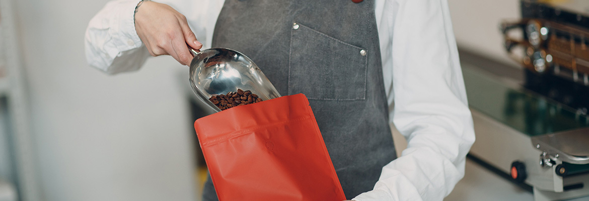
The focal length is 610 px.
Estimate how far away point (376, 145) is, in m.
1.216
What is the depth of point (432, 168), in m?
1.032
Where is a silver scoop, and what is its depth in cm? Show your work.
Pixel: (227, 75)
Opposite edges: (190, 68), (275, 88)
Apparent size = sqrt((275 - 190)^2 + (88 - 68)^2) = 87 px
Actual size ≈ 14.5 cm
Depth = focal length * actual size / apparent size = 610 * 14.5 / 87 = 101.7 cm
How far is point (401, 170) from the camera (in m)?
1.015
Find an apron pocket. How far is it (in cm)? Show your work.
Pixel: (325, 66)
Opposite edges: (290, 45), (365, 90)
Apparent size = sqrt((365 - 290)^2 + (90 - 45)^2) = 87 px
Actual size ≈ 16.8 cm
Depth = focal length * actual size / apparent size = 610 * 16.8 / 87 = 117.8 cm
